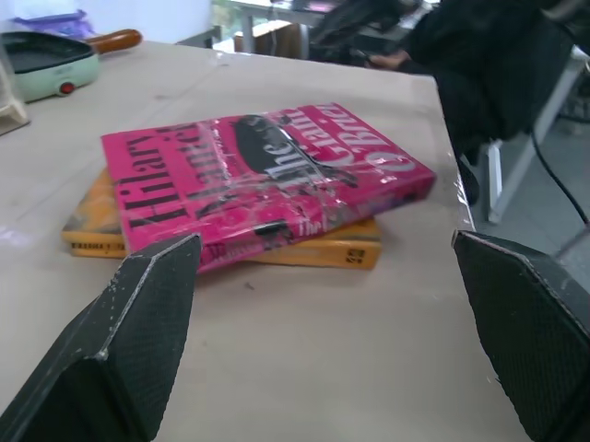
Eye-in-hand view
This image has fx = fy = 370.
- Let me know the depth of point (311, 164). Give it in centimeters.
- 28.5 centimeters
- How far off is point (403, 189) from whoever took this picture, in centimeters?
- 27.3 centimeters
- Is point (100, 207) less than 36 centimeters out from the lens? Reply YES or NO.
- YES
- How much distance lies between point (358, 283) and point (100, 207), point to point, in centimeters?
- 19.7 centimeters
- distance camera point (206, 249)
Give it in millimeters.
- 216 millimeters
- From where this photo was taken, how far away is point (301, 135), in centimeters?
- 32.4 centimeters
